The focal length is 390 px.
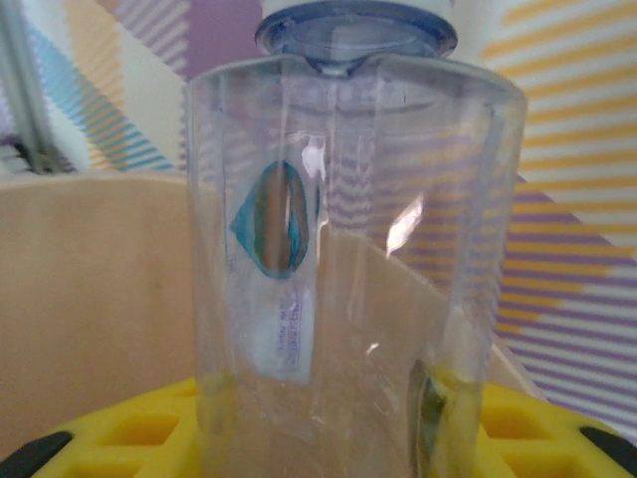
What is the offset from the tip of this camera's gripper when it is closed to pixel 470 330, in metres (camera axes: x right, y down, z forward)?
(0.040, -0.011, 0.011)

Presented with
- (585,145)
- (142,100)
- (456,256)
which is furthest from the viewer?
(142,100)

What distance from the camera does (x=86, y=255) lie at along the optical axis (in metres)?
0.16

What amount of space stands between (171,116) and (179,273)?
0.580 feet

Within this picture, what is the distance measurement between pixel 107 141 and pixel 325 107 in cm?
41.9

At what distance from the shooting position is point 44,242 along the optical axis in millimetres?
144

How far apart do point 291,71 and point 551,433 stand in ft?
0.25

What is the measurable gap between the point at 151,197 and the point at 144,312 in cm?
6.9

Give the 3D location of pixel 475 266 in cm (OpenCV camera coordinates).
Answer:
(4.2, 0.7, 10.3)

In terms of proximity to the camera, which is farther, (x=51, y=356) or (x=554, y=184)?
(x=51, y=356)

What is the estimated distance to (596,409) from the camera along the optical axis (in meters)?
0.18

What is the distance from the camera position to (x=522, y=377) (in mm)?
134

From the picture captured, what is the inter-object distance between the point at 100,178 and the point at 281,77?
0.316 feet

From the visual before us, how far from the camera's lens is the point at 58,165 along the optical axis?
54.3 cm

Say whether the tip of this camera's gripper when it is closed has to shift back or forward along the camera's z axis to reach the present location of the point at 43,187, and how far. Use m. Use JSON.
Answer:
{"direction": "forward", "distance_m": 0.039}

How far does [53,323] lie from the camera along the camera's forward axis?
171mm

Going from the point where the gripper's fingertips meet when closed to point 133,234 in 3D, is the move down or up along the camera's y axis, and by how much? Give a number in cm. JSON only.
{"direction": "up", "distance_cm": 3.7}

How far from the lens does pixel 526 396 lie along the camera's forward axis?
0.07 m

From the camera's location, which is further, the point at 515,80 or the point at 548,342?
the point at 548,342

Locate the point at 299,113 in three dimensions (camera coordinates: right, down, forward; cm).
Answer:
(-0.3, -2.4, 7.3)

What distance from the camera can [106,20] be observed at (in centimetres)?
31.2

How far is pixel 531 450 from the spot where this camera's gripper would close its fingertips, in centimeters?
4.7

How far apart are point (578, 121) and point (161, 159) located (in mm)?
320

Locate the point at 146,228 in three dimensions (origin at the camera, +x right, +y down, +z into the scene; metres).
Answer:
(-0.069, -0.005, 0.161)

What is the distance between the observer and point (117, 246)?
0.16m

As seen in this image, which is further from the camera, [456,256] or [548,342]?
[548,342]

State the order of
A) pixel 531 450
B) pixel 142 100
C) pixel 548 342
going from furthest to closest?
pixel 142 100 > pixel 548 342 > pixel 531 450
